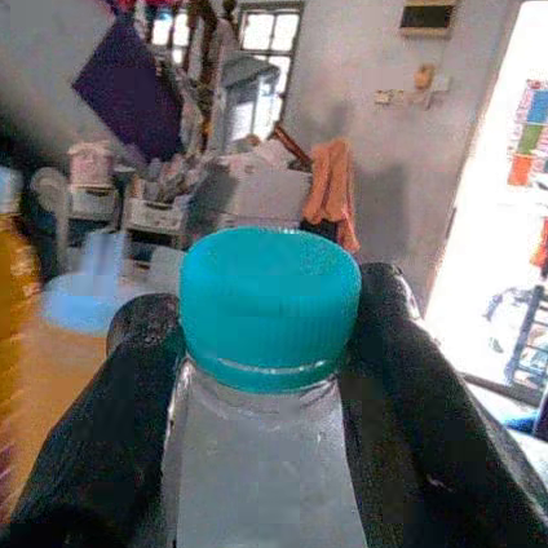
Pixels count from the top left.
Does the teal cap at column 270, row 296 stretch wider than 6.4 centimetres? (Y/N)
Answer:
N
